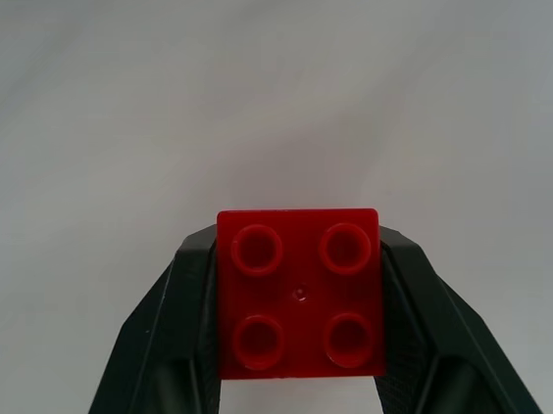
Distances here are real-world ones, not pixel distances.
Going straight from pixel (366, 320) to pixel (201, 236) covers 3.7 cm.
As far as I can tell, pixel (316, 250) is 7.5 cm from the camera.
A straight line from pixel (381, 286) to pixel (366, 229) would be 1.1 cm long.
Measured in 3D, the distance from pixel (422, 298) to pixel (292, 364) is 2.7 cm.
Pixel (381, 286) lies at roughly 7.5 cm from the camera.
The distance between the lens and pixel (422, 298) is 6.5 cm.
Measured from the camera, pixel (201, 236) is 8.3 cm away.
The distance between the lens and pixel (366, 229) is 7.5 cm.
